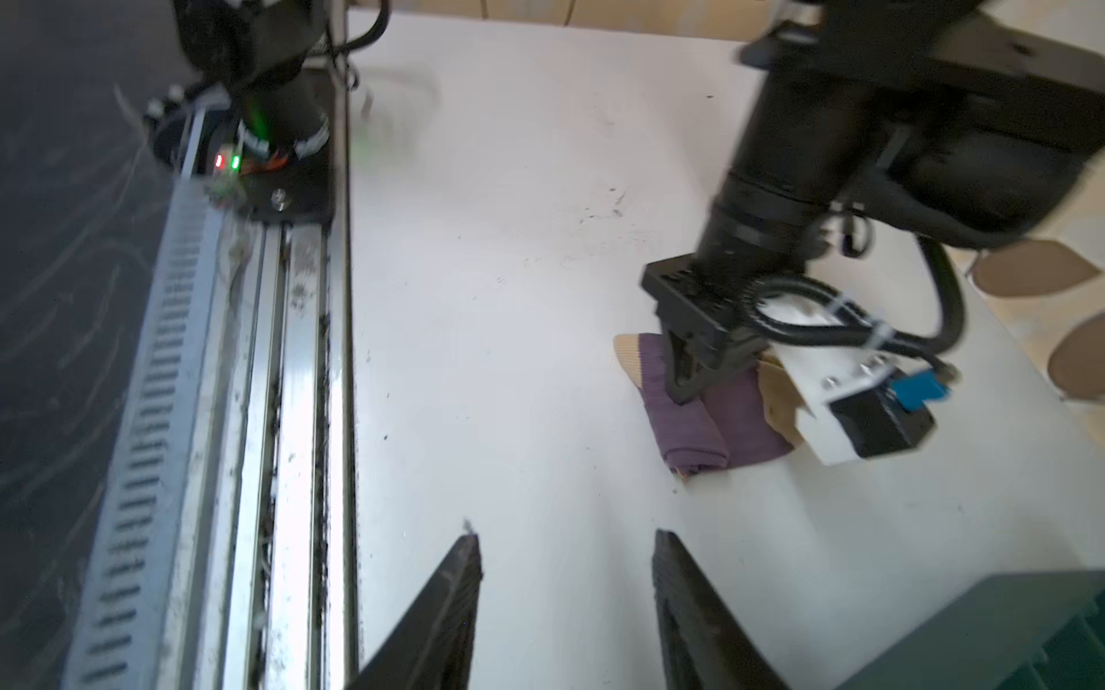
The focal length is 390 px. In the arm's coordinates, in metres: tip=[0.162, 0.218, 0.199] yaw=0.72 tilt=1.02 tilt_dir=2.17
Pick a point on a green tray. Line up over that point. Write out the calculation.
Green tray: at (986, 627)
Spot straight below the gripper: (510, 574)
Error right in the picture ≈ 0.293 m
Error up in the picture ≈ -0.031 m
Picture right, in the arm's axes = (cos(yaw), sin(yaw)) = (cos(0.72), sin(0.72)) = (0.752, 0.659)
Picture up, in the arm's axes = (-sin(yaw), cos(yaw)) = (-0.659, 0.752)
Move = error right × picture right + error up × picture up = 0.293 × (0.752, 0.659) + (-0.031) × (-0.659, 0.752) = (0.241, 0.170) m
Target = tip + move = (0.162, 0.218) + (0.241, 0.170) = (0.403, 0.388) m
Length of the move = √(0.241² + 0.170²) = 0.295 m
Lined up already (within 0.02 m)? 0.295 ≥ 0.02, so no
